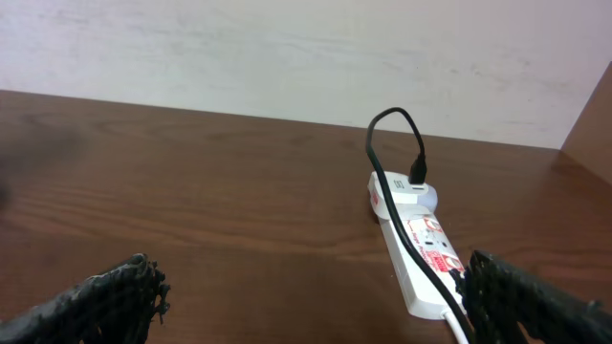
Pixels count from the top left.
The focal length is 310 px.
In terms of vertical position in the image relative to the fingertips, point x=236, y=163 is further up.
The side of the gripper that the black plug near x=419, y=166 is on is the right.
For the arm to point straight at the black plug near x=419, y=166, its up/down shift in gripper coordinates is 2.8 inches down.
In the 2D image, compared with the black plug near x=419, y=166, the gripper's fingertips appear lower.
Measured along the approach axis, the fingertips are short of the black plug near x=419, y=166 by 9.8 inches.
